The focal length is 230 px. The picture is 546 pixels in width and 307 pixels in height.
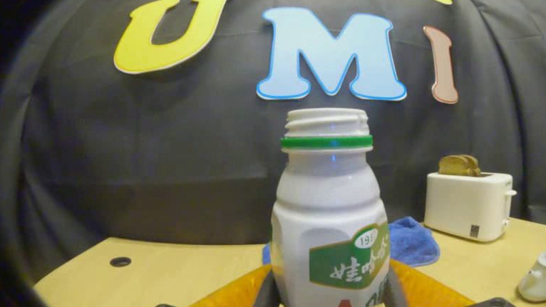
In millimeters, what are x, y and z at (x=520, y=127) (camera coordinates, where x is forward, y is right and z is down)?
(448, 859, -127)

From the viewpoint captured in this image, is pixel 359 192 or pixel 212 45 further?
pixel 212 45

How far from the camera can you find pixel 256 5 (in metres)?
0.480

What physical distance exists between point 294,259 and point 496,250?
0.496 m

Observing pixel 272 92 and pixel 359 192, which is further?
pixel 272 92

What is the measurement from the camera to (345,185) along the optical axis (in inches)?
3.26

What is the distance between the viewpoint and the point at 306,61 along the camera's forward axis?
481mm

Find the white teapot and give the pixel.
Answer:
[540,276]

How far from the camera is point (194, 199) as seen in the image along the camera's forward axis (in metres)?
0.489

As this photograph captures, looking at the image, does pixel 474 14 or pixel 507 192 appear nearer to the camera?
pixel 507 192

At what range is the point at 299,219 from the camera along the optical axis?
84 millimetres

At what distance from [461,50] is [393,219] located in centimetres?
71.1

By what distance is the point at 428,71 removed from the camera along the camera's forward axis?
514 millimetres

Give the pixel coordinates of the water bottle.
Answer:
(329, 236)

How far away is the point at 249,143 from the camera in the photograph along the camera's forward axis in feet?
1.593

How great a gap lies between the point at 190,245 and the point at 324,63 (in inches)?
23.23

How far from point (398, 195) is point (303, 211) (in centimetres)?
54.0

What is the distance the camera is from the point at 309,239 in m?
0.080

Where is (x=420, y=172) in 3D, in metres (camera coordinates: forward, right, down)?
(0.521, 0.387, 0.054)
